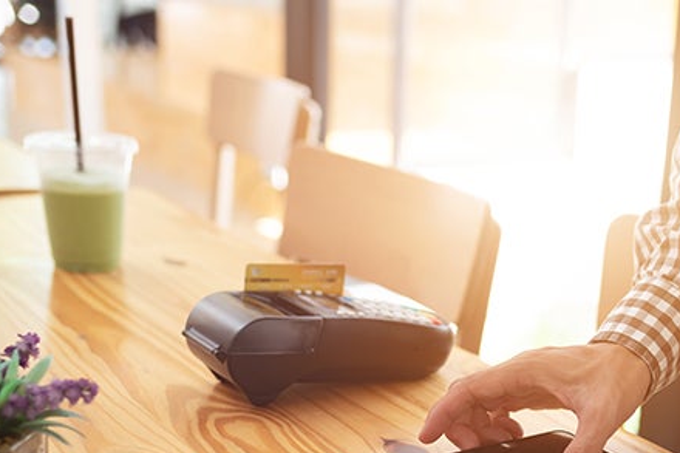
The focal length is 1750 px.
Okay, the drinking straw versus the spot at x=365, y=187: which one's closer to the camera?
The drinking straw
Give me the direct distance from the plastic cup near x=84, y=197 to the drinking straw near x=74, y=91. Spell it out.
Nine centimetres
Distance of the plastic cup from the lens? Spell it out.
One hundred forty-six centimetres
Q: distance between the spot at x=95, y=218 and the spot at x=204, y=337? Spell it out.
Thirty-six centimetres
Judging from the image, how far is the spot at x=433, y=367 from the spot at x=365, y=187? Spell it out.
Forty-seven centimetres
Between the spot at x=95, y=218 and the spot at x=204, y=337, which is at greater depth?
The spot at x=95, y=218
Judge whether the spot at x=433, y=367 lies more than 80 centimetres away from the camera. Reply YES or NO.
YES
